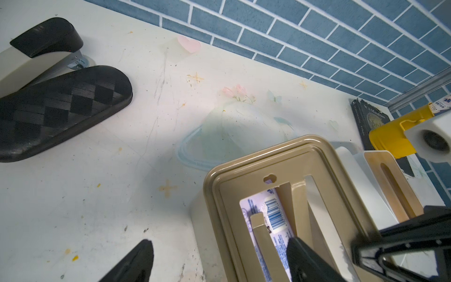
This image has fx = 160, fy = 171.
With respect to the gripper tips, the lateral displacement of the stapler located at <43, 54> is 21 centimeters to the left.
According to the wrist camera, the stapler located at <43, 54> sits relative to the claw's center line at 10 centimeters up.
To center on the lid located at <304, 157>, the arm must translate right.
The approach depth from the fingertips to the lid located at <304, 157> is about 7 centimeters.
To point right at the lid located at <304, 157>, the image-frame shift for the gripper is up.
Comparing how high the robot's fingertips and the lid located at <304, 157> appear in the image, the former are lower.
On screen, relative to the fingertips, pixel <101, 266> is lower.
